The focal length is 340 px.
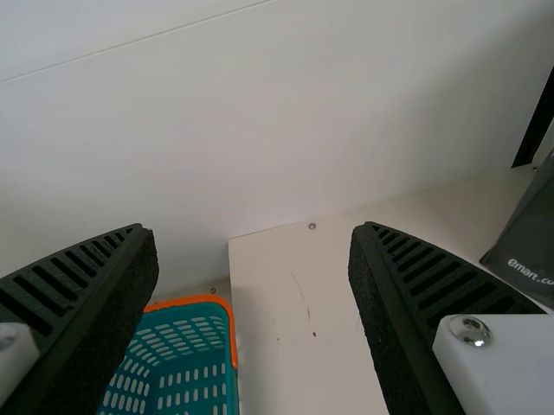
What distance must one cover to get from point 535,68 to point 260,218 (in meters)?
0.509

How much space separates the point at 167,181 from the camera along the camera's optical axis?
562 millimetres

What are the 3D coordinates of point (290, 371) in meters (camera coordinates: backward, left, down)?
(-0.502, -0.020, 0.253)

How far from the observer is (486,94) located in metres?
0.532

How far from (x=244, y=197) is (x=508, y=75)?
464 mm

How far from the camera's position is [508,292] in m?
0.079

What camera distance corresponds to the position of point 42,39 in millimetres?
391

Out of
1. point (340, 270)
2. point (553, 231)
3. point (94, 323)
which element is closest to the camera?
point (94, 323)

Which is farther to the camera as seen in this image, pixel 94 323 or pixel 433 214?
pixel 433 214

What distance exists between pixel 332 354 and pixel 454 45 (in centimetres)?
47.7

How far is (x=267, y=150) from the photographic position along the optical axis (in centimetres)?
54.5

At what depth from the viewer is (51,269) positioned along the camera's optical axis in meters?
0.088

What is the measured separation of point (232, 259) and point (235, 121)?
0.920 feet

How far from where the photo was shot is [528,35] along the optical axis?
46.9cm

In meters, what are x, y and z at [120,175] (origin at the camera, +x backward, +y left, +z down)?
(-0.538, 0.250, -0.043)

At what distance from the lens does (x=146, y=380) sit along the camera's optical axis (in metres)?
0.607

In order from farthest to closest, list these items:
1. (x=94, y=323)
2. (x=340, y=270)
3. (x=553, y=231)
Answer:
1. (x=340, y=270)
2. (x=553, y=231)
3. (x=94, y=323)

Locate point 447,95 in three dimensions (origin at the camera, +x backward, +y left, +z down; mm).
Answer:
(-522, -265, -166)

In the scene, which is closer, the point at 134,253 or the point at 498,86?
the point at 134,253

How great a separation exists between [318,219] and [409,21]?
371 mm

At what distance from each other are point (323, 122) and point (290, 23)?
156mm

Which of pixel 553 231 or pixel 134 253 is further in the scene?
pixel 553 231

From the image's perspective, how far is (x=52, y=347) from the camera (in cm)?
6.8
